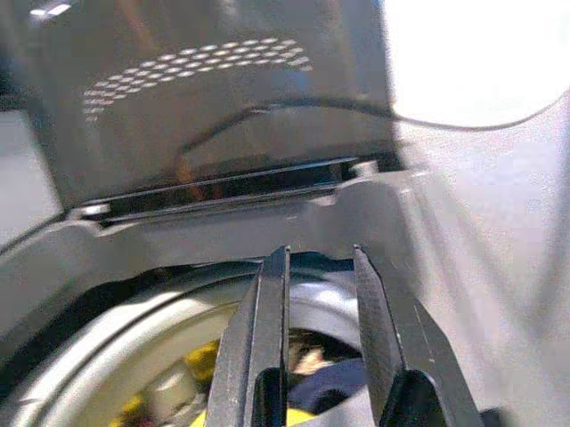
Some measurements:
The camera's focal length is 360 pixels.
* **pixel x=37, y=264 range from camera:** 424 mm
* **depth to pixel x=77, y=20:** 402 mm
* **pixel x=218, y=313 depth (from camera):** 516 mm
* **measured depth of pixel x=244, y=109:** 412 mm
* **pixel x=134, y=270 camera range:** 474 mm
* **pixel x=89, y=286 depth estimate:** 463 mm
